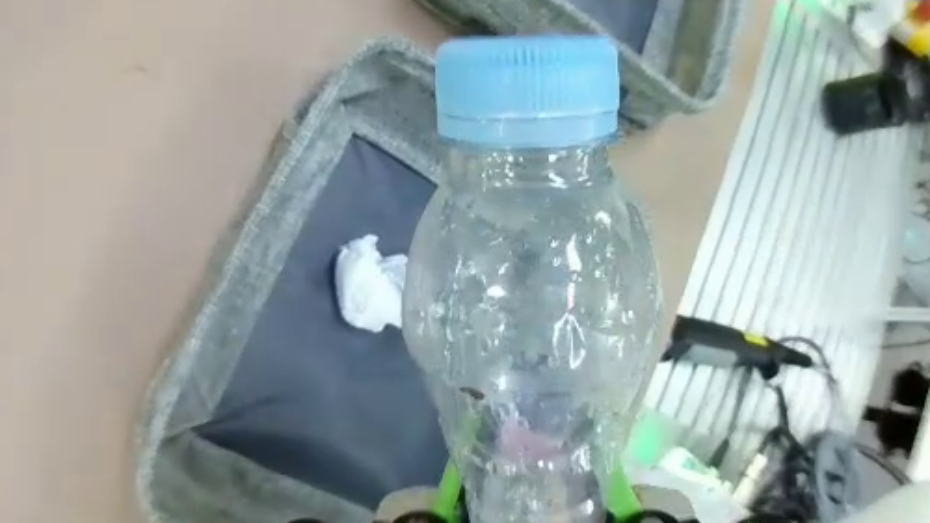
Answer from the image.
Set the gripper width for the blue cap: how wide is it?
Answer: 16 mm
i need the depth for the blue cap
[1] 98 mm
[2] 45 mm
Answer: [1] 98 mm
The blue cap — how long is it?
Answer: 29 mm
